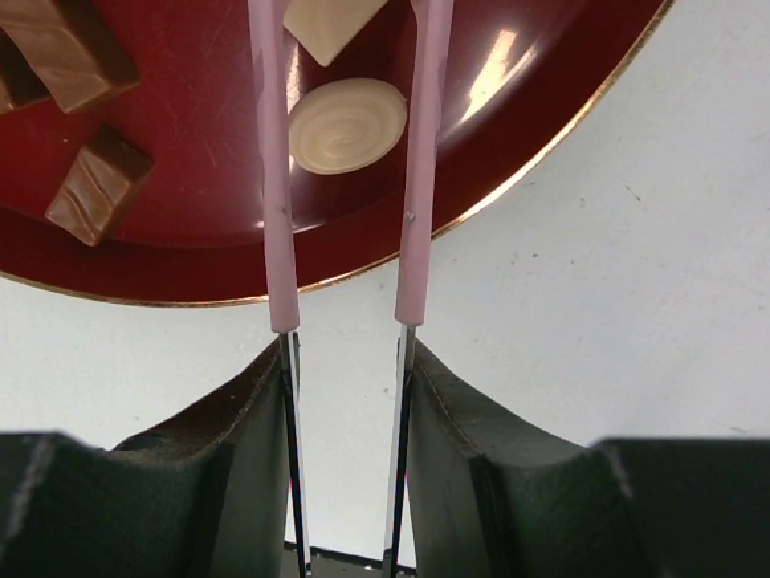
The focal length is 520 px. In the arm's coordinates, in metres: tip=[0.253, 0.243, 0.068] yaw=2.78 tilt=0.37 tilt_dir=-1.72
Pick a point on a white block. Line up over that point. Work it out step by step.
White block: pixel (346, 5)
Spot straight below the gripper: (360, 260)
Offset right in the picture ≈ -0.002 m
Offset up in the picture ≈ 0.085 m
Picture right, in the arm's axes = (cos(yaw), sin(yaw)) = (cos(2.78), sin(2.78)) = (-0.935, 0.354)
Picture up, in the arm's axes = (-sin(yaw), cos(yaw)) = (-0.354, -0.935)
Move = offset right * picture right + offset up * picture up = -0.002 * (-0.935, 0.354) + 0.085 * (-0.354, -0.935) = (-0.028, -0.080) m
Goal = tip + move = (0.253, 0.243) + (-0.028, -0.080) = (0.225, 0.163) m
Distance to move = sqrt((-0.028)^2 + (-0.080)^2) = 0.085 m
Already lined up (within 0.02 m)? 0.085 >= 0.02, so no
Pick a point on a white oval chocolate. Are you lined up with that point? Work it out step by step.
White oval chocolate: pixel (346, 126)
Spot straight below the gripper: (360, 260)
Offset right in the picture ≈ -0.003 m
Offset up in the picture ≈ 0.052 m
Picture right, in the arm's axes = (cos(yaw), sin(yaw)) = (cos(2.78), sin(2.78)) = (-0.935, 0.354)
Picture up, in the arm's axes = (-sin(yaw), cos(yaw)) = (-0.354, -0.935)
Move = offset right * picture right + offset up * picture up = -0.003 * (-0.935, 0.354) + 0.052 * (-0.354, -0.935) = (-0.016, -0.050) m
Goal = tip + move = (0.253, 0.243) + (-0.016, -0.050) = (0.237, 0.193) m
Distance to move = sqrt((-0.016)^2 + (-0.050)^2) = 0.052 m
Lined up (within 0.02 m)? 0.052 >= 0.02, so no
